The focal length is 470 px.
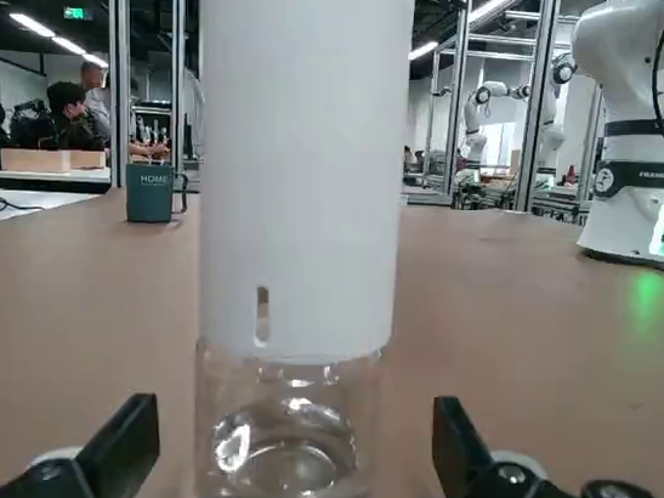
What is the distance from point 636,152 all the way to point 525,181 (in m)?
0.825

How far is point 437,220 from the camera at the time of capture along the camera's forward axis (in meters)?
1.092

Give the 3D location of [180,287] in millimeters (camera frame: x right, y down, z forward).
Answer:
(-144, 36, 445)

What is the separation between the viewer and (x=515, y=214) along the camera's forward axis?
1.357 meters

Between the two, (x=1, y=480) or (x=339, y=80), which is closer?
(x=339, y=80)

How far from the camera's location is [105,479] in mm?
107

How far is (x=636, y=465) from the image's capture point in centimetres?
21.3

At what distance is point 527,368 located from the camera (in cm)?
31.3

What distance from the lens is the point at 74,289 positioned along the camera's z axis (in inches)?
16.38

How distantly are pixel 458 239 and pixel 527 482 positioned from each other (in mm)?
776

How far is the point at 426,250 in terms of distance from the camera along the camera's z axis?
718mm

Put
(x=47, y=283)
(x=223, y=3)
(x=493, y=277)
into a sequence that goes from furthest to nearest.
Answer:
(x=493, y=277)
(x=47, y=283)
(x=223, y=3)

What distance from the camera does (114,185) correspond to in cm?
127.2

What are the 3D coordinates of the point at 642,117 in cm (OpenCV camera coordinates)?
(45.1, -19.2, 68.6)

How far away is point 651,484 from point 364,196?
18.7cm

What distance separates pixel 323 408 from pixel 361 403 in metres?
0.015

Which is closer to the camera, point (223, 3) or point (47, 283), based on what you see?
point (223, 3)

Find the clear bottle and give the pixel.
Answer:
(288, 459)
